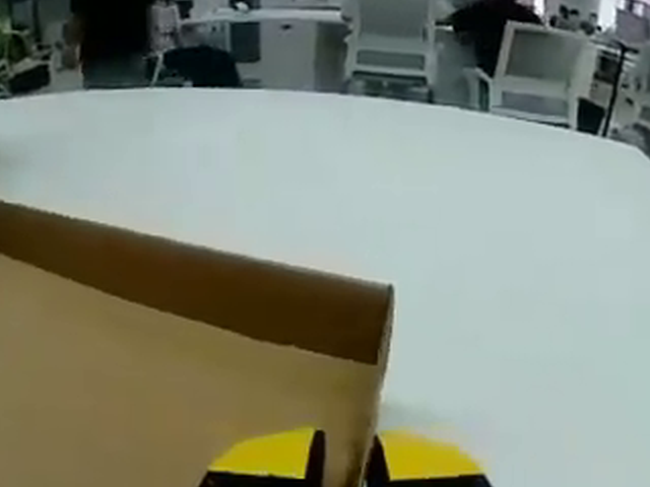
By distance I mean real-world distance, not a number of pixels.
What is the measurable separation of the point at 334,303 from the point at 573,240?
0.297 meters

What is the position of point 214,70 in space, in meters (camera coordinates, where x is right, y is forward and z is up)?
(-0.775, 2.742, 1.214)

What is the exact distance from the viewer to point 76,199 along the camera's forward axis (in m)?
0.409

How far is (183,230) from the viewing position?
36.3 centimetres

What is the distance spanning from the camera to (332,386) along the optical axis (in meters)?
0.175

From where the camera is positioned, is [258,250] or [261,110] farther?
[261,110]

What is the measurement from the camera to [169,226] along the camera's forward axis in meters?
0.367

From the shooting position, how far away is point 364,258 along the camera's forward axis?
335 mm

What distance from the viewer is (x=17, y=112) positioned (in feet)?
2.476

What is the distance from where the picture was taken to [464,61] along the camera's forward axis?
2301mm

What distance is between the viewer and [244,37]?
286.1 cm

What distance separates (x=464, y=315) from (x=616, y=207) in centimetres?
30.8

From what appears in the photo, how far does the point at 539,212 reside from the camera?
1.340 ft

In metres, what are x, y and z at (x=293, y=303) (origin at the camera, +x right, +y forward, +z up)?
(-0.014, 0.193, -0.027)

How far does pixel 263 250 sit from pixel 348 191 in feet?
0.424

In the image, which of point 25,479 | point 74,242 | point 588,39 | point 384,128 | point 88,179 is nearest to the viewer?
point 25,479

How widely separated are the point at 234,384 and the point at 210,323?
44 millimetres

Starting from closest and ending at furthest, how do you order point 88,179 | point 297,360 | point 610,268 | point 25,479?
point 25,479, point 297,360, point 610,268, point 88,179

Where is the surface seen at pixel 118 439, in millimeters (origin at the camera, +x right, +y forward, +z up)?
(-77, 134, -73)

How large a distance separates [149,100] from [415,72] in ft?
5.945

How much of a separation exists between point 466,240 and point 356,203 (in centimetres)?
11.0

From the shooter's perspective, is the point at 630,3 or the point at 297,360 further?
the point at 630,3

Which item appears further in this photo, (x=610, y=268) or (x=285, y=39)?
(x=285, y=39)
